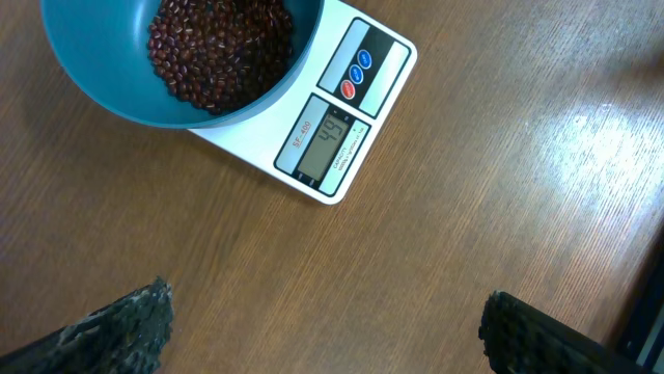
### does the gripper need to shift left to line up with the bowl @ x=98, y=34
Yes

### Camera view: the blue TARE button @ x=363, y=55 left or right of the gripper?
Right

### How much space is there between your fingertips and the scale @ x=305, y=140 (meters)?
0.192 m

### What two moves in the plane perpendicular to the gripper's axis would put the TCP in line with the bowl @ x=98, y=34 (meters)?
0.159 m left and 0.066 m up

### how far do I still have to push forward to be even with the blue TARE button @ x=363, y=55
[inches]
8.9 in

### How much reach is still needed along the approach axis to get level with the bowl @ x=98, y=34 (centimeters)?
17.8 cm

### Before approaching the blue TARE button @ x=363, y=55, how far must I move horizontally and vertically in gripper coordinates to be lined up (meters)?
0.025 m right and 0.048 m up

